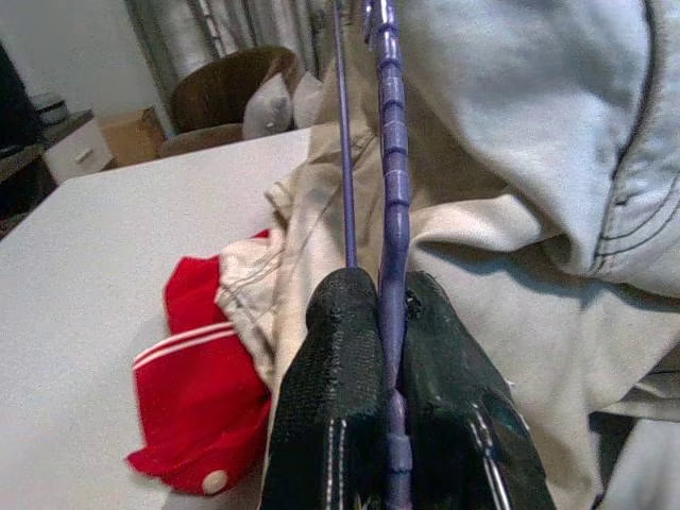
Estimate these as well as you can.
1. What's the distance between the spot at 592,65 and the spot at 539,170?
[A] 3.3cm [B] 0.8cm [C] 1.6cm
A
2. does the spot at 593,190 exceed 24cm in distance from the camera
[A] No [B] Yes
A
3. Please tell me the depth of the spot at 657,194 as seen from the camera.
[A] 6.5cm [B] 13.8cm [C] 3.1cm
B
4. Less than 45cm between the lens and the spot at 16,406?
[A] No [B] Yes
B
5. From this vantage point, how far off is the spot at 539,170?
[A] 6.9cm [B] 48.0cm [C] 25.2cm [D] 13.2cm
D
